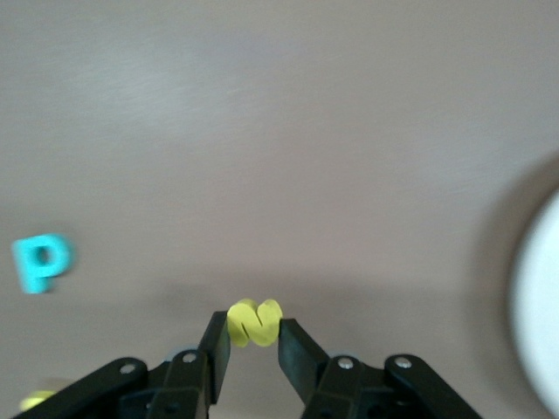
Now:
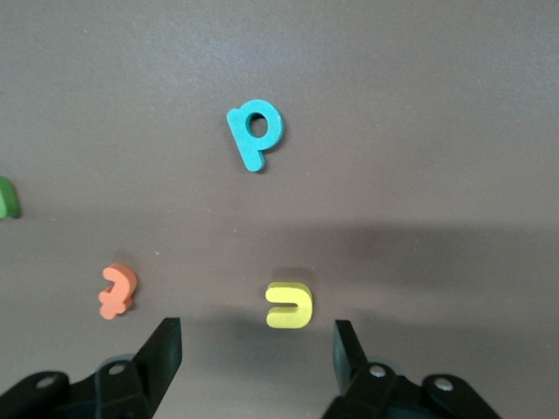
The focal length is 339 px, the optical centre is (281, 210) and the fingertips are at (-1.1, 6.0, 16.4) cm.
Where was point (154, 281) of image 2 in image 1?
out of view
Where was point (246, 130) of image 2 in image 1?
[31, 259]
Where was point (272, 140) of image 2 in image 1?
[56, 269]
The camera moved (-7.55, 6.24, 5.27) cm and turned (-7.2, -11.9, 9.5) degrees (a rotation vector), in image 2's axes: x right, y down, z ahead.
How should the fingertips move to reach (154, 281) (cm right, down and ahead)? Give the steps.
Same point in image 1: out of view, so can't triangulate
Estimated depth ≈ 19.3 cm
Right of the camera = (x − centre x) × depth / focal length = (154 − 281) × 19.3 / 339 = -7.2 cm
Down from the camera = (y − centre y) × depth / focal length = (281 − 210) × 19.3 / 339 = 4.0 cm
From the fingertips = (right, down, depth) − fingertips = (-7.2, 4.0, 19.3) − (-1.1, 6.0, 16.4) = (-6.1, -2.0, 2.9) cm
Between the fingers? no
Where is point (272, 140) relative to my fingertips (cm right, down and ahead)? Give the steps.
Same point in image 1: (56, 269)
Lens distortion: small
With the camera's turn undone = (56, 269) rotated by (7.2, 11.9, -9.5) degrees = (157, 249)
Parallax in x = 157 − 272 = -115 px
Pixels from centre = 157 − 281 = -124 px
Depth = (focal length × move right − pixels from centre × move ahead) / parallax = (339 × (-7.55) − (-124) × 5.27) / (-115) = (-2559.45 − (-653.48)) / (-115) = -1905.97 / (-115) = 16.6 cm
Right of the camera = (x − centre x) × depth / focal length = (272 − 281) × 16.6 / 339 = -0.4 cm
Down from the camera = (y − centre y) × depth / focal length = (140 − 210) × 16.6 / 339 = -3.4 cm
From the fingertips = (right, down, depth) − fingertips = (-0.4, -3.4, 16.6) − (-1.1, 6.0, 16.4) = (0.7, -9.4, 0.2) cm
Between the fingers? no
